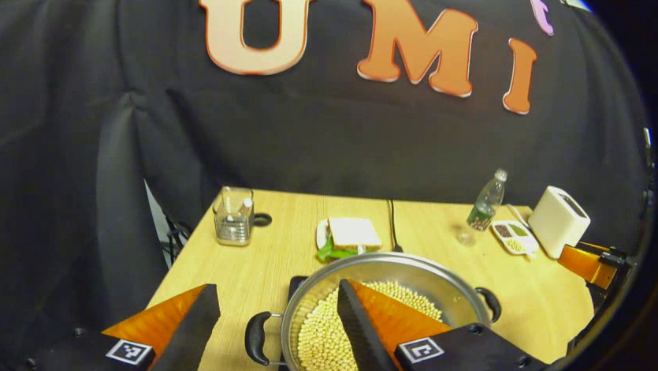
Input: Camera-to-spot at 381,321 range?
Output: 4.2 inches
Input: depth of the spot at 162,182 relative to the spot at 400,109, how much more
Output: 5.5 inches
Input: Are the camera and the spot at 151,87 more than 14 inches apart?
Output: Yes
Input: how far between the spot at 122,291 and the spot at 381,321
Output: 32.8 inches
Input: How far is the spot at 369,192 from where the picture was taken?
Output: 32.4 inches
Input: How far from the camera would you say the spot at 122,291 is?
Output: 20.6 inches
Input: How far does the spot at 109,95 lie from the point of view of this shot?
Output: 20.7 inches
